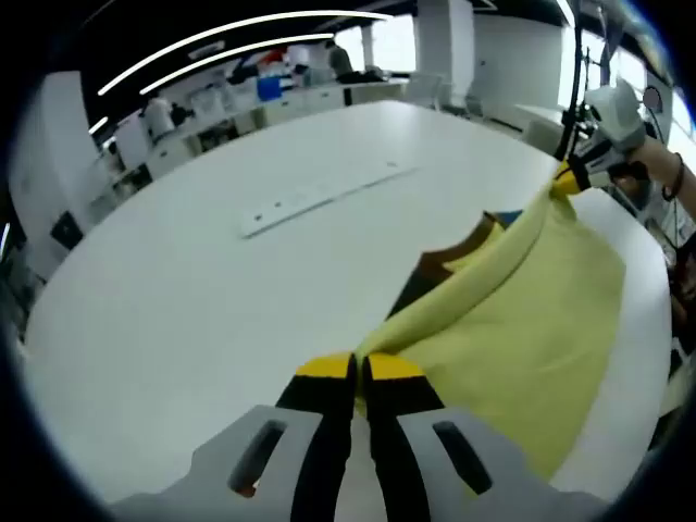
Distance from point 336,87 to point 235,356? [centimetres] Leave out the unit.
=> 242.2
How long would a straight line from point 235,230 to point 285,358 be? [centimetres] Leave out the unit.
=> 19.4
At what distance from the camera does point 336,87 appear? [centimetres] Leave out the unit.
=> 183.3
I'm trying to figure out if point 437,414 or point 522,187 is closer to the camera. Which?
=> point 437,414
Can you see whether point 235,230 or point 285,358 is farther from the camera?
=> point 235,230
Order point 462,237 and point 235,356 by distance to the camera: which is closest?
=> point 235,356
